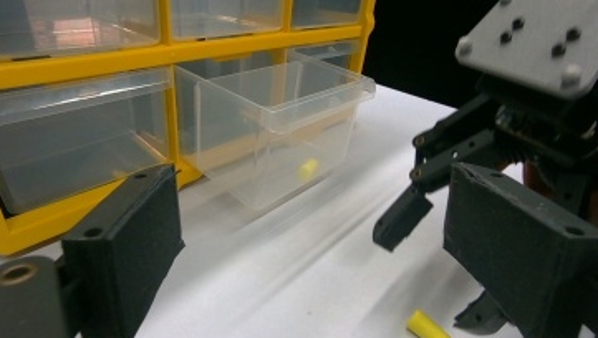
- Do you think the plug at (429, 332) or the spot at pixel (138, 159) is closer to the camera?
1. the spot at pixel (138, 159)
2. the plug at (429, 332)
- 2
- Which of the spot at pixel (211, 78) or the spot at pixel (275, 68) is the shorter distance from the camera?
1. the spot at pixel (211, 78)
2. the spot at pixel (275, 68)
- 1
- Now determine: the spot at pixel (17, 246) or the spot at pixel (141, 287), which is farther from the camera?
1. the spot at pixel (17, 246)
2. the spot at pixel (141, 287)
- 1
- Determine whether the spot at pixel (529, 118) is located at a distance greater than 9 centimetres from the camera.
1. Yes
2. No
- 1
